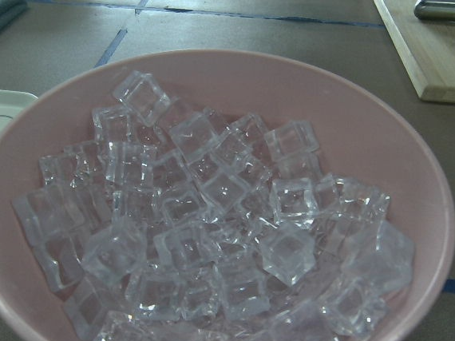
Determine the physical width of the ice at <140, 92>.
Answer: 0.03 meters
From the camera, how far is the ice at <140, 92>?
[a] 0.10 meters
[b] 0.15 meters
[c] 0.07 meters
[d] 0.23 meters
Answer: d
